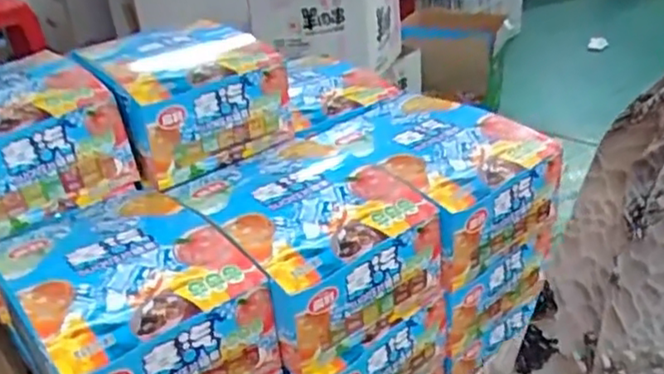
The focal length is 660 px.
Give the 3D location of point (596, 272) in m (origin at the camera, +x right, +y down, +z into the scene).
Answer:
(0.106, 0.035, 0.266)

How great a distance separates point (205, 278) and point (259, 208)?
90mm

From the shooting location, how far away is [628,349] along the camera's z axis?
229 millimetres

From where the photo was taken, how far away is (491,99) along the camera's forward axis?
228.4 cm

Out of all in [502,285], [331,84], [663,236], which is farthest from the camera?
[331,84]

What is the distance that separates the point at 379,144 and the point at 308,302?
21.3 cm

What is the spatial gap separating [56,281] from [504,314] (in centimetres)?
42.8

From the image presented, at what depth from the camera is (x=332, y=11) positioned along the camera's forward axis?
1772 millimetres

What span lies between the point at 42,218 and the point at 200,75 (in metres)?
0.188

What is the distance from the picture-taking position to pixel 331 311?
491mm

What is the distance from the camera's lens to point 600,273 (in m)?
0.266

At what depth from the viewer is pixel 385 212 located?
20.91 inches

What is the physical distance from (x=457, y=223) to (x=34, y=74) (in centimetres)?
41.5

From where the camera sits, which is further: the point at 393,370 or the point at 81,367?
the point at 393,370

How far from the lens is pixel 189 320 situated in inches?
17.34

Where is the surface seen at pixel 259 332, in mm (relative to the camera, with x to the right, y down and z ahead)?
(-54, 108, 484)

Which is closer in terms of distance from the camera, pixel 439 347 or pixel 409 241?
pixel 409 241

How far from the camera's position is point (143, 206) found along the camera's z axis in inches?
22.40

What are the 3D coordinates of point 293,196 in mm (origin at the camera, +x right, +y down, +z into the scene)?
(-33, 8, 553)

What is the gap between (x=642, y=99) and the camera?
23.7 centimetres

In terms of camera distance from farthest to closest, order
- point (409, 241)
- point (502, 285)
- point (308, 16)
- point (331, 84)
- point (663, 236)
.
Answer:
1. point (308, 16)
2. point (331, 84)
3. point (502, 285)
4. point (409, 241)
5. point (663, 236)

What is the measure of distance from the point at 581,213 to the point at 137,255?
0.338 meters
